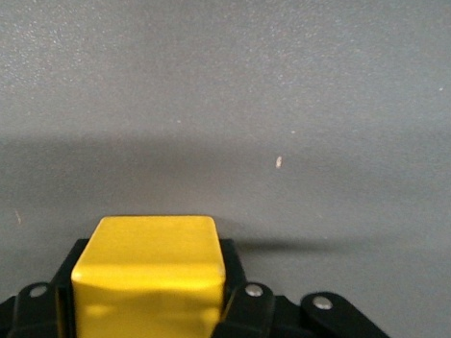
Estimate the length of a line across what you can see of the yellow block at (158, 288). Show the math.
Physical size ≈ 4.9 cm
Edge pixels: (72, 288), (224, 288)
Size in pixels = 224 - 72 = 152 px
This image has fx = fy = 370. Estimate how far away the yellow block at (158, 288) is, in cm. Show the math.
Distance = focal length * physical size / size in pixels = 370 * 4.9 / 152 = 11.9 cm
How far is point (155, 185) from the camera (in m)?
0.164
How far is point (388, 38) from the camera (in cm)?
15.3
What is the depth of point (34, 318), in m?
0.098
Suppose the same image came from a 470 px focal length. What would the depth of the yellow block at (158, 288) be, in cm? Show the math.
Distance = focal length * physical size / size in pixels = 470 * 4.9 / 152 = 15.2 cm
